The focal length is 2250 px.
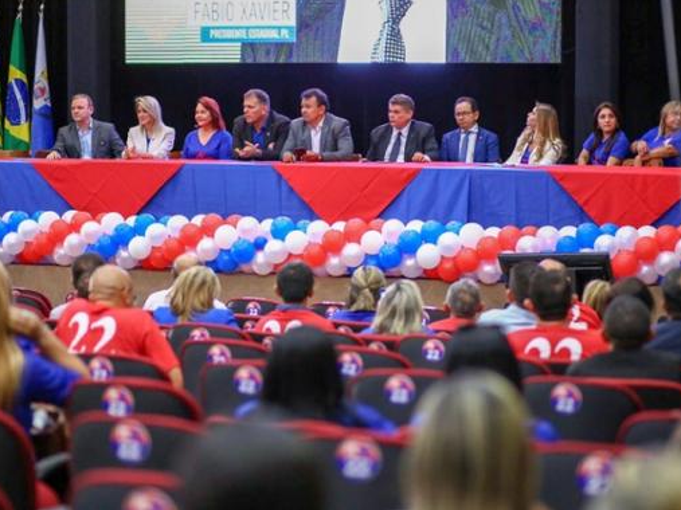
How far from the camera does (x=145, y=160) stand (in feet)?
54.0

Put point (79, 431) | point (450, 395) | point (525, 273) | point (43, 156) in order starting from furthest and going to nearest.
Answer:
point (43, 156)
point (525, 273)
point (79, 431)
point (450, 395)

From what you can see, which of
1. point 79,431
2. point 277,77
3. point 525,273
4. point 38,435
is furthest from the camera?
point 277,77

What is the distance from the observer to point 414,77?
72.0 feet

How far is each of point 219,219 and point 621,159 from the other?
329 cm

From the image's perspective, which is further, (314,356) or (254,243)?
(254,243)

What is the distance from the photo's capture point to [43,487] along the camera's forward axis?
19.1ft

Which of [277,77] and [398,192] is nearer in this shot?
[398,192]

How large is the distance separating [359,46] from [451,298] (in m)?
11.5

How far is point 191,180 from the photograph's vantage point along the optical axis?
16.1 meters

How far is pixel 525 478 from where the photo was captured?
3.35m

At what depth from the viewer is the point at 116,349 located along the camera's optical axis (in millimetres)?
8228

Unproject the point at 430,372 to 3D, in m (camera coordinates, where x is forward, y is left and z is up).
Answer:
(6.66, -0.27, -0.35)

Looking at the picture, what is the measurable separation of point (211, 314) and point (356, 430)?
14.7ft

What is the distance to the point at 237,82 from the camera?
2243cm

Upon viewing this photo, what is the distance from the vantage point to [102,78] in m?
21.0

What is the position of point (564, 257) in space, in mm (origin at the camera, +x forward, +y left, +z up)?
(13003, -1296, -12)

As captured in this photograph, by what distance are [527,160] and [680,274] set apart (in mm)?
8529

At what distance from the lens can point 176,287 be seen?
10050 mm

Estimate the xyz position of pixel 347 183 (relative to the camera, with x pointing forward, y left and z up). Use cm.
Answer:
(1546, -5, 49)

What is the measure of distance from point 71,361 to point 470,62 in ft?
47.4

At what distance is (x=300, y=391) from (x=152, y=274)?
10.1 meters

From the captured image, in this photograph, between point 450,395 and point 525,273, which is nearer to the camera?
point 450,395
